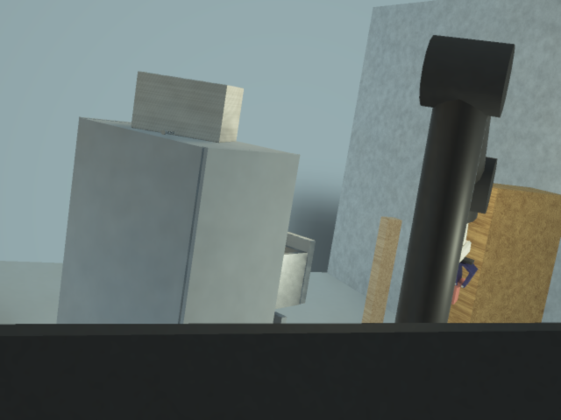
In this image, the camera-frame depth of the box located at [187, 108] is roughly 93.2 cm.
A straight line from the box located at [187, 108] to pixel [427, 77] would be 33.4 cm long.
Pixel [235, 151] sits 85.1 cm from the camera.
